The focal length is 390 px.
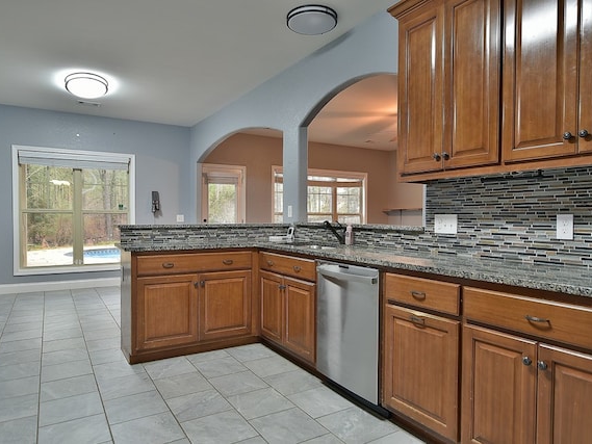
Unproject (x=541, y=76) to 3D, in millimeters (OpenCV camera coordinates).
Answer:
(1043, -619, 1692)

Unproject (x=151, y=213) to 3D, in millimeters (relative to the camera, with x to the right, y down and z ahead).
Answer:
(-2384, -137, 6426)

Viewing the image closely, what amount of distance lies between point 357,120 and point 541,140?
182 inches

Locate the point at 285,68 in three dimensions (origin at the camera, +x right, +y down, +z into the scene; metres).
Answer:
(-0.11, -1.61, 4.12)

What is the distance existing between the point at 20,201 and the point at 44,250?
78cm

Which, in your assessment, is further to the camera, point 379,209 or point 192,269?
point 379,209

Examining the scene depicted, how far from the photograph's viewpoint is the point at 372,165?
28.5 ft

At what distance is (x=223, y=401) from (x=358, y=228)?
158 centimetres

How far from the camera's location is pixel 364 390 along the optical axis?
2192 millimetres

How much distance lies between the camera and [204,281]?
3086mm

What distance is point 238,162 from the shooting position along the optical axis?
7.16 meters

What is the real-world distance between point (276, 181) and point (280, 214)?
65cm

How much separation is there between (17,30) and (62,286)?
146 inches

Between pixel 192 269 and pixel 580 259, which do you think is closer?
pixel 580 259

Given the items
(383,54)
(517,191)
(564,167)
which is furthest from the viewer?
(383,54)

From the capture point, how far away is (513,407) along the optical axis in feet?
4.93

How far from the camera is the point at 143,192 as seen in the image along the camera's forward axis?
6349 mm

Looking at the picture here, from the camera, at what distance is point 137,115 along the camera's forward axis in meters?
6.03

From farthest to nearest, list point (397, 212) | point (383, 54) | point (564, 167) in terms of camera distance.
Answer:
1. point (397, 212)
2. point (383, 54)
3. point (564, 167)

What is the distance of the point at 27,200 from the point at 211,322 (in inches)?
170

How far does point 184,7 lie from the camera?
2.96 meters

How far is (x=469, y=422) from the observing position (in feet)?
5.45
